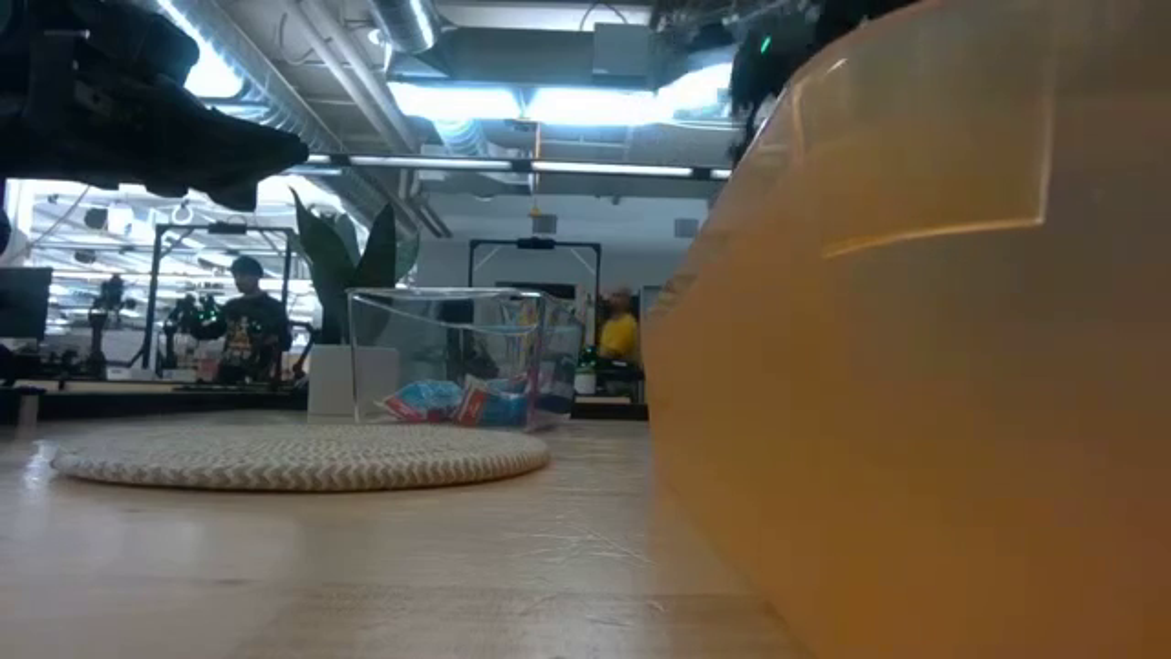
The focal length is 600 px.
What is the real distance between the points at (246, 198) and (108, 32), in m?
0.139
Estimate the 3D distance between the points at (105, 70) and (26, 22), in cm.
6.8
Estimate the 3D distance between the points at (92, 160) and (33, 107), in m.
0.033
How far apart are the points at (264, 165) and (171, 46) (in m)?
0.097
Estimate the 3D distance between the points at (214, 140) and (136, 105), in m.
0.041
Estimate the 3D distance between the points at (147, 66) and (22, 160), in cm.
9.4
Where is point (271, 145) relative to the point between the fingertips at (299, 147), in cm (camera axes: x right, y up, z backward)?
-1.1, -0.3, 1.3
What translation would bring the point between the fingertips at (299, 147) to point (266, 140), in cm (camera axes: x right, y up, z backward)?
-1.4, 0.0, 1.4
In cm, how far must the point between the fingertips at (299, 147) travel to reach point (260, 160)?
2.5
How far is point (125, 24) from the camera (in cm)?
36.6
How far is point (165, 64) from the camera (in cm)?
39.6
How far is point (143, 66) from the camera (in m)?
0.380
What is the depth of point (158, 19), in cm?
37.6
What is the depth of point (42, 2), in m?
0.379
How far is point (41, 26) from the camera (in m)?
0.378
